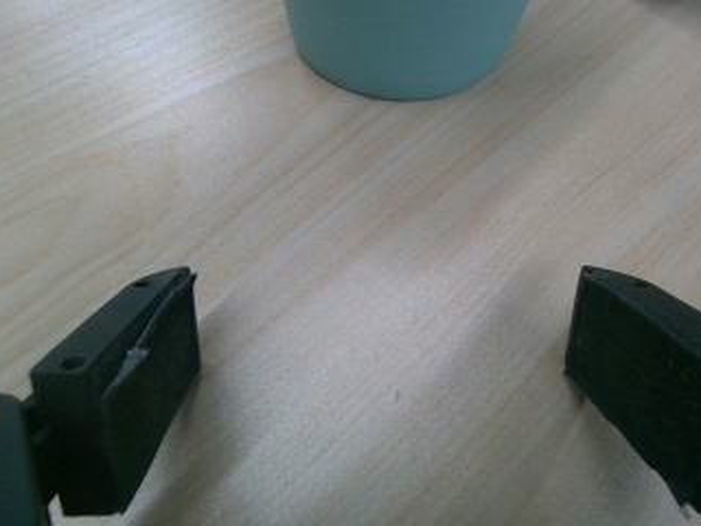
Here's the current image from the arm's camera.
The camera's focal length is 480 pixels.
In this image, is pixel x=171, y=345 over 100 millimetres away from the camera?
no
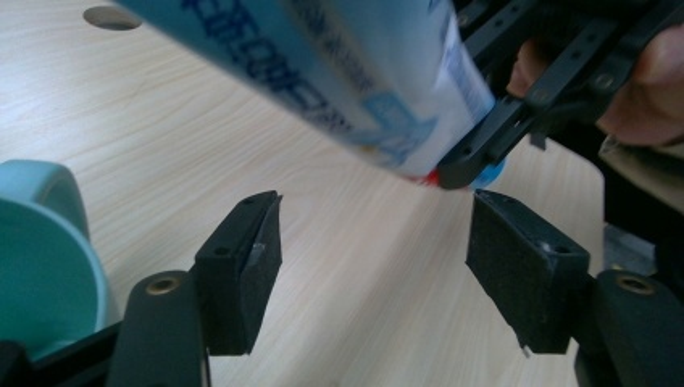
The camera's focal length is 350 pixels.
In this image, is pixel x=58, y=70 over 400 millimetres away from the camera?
no
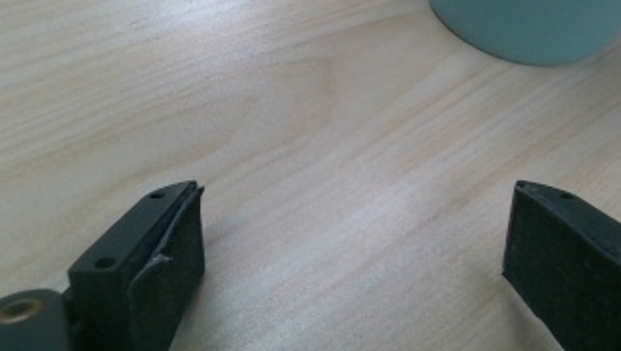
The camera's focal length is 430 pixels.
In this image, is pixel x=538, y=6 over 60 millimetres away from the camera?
yes
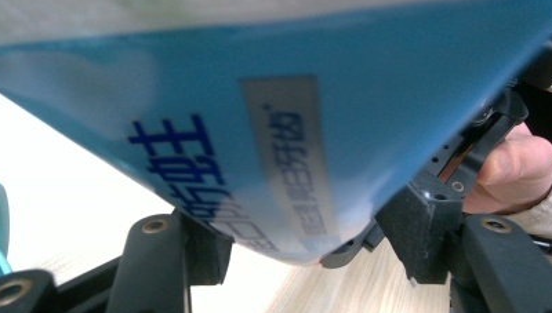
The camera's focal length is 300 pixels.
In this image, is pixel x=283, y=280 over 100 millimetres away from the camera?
yes
